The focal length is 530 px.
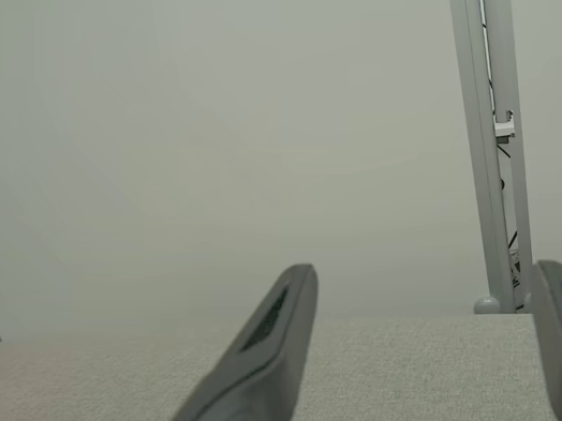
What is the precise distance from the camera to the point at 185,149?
0.827 metres

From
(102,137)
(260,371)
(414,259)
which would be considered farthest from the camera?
(102,137)

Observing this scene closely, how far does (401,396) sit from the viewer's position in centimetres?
34.6

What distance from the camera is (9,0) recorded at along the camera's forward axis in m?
0.864

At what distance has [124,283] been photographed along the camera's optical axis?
3.149 ft

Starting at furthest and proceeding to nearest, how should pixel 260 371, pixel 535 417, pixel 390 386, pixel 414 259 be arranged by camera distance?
pixel 414 259
pixel 390 386
pixel 535 417
pixel 260 371

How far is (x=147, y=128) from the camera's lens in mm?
840

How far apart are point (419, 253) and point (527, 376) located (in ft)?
1.320

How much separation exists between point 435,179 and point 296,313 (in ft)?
2.054

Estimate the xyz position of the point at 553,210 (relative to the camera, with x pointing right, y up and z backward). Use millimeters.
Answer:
(353, 2, -634)

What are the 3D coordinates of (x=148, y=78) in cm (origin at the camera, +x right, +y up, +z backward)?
(-17.7, 18.3, -81.3)

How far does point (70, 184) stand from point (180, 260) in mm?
208

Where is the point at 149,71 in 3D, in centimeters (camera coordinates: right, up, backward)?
(-17.4, 19.2, -80.9)

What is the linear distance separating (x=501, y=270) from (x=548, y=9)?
13.49 inches

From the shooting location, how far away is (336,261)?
2.572 feet

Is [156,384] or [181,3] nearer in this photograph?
[156,384]

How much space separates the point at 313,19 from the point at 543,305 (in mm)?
653

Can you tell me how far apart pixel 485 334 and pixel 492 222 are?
30.5cm

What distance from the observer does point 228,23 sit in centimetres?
73.7

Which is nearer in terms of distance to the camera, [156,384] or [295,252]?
[156,384]

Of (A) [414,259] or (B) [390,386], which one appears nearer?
(B) [390,386]

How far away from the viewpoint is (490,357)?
1.196 ft

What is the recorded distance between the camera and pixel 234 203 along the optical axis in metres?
0.823
